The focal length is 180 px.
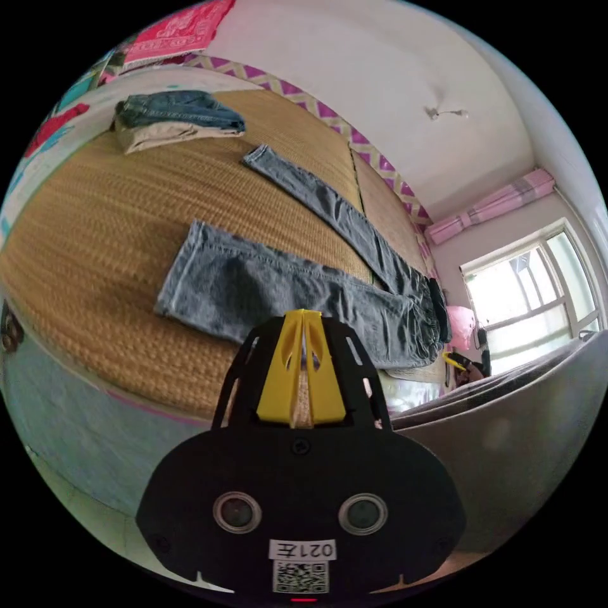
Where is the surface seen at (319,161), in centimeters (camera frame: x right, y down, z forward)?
(6.3, -70.9, 69.5)

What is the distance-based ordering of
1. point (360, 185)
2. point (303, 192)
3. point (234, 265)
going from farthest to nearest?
point (360, 185), point (303, 192), point (234, 265)

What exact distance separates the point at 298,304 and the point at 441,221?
8.583 feet

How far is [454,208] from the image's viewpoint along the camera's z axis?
1758 millimetres

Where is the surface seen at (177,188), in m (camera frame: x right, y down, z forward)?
(-0.271, -0.251, 0.264)

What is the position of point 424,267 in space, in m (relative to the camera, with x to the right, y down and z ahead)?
(1.045, -0.365, 1.372)

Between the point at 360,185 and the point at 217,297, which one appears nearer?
the point at 217,297

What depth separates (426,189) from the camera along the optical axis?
1.657 m

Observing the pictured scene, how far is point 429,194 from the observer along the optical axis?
67.12 inches

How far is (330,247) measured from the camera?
19.56 inches

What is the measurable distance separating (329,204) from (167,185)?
1.604 ft

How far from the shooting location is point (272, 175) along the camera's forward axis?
433mm

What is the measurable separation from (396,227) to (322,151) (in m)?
0.738

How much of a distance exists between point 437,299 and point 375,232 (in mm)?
637

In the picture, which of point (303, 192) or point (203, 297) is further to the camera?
point (303, 192)

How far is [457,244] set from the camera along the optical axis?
1741 mm

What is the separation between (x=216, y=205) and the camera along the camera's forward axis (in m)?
0.312

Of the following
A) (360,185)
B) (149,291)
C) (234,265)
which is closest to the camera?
(149,291)

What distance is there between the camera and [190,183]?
0.933 feet

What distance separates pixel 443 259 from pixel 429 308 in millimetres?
1584

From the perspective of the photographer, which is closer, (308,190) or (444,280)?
(308,190)

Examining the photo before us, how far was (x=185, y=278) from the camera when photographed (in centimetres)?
23.9

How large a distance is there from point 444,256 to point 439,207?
0.716 meters
